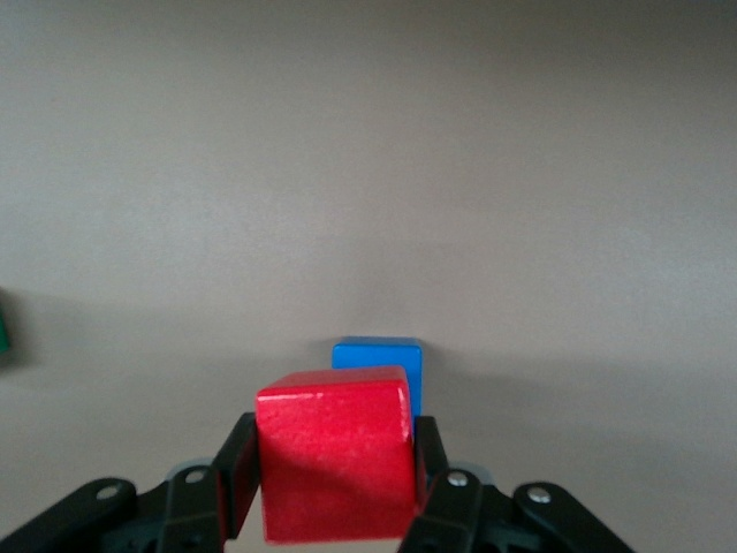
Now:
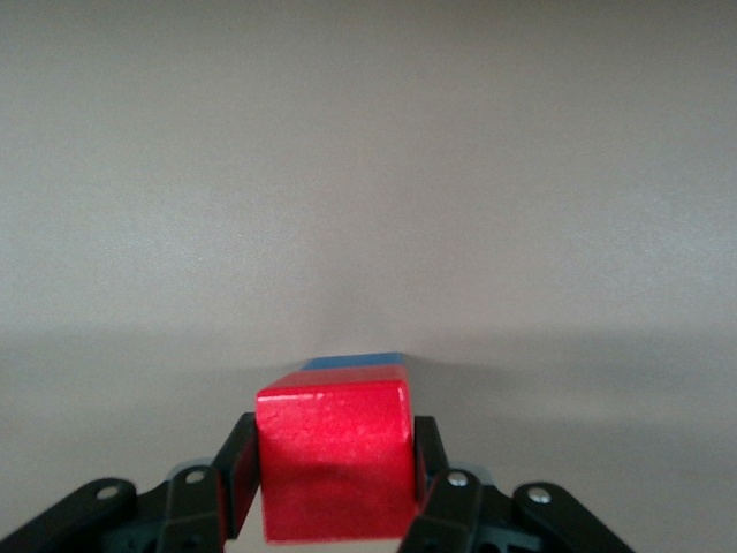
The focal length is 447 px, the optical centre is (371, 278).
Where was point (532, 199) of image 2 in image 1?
[537, 223]
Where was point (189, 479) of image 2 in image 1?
on the gripper
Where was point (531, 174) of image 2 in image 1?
[539, 202]
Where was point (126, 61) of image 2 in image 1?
[214, 77]
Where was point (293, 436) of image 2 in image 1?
moved
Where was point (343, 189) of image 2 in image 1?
[384, 200]
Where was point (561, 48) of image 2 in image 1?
[573, 101]
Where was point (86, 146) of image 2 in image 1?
[175, 144]
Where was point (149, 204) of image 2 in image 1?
[222, 197]
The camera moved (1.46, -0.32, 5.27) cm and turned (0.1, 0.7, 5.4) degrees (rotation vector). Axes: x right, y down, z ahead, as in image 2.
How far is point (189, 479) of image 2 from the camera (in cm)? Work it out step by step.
Match in image 1: it moves with the camera, so can't triangulate
Depth by eye ≈ 11.4 cm
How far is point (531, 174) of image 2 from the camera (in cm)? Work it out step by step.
Match in image 1: (539, 202)
Lens distortion: small
Corrected for the turn = (539, 202) rotated by (-0.1, -0.7, -5.4) degrees = (525, 188)
Shift in y = 188 - 174 = 14 px
Pixels from centre = 188 - 278 = -90 px
Depth = (focal length × move down - pixels from centre × move ahead) / shift = (447 × (-0.32) - (-90) × 5.27) / 14 = (-143.04 - (-474.3)) / 14 = 331.26 / 14 = 23.7 cm
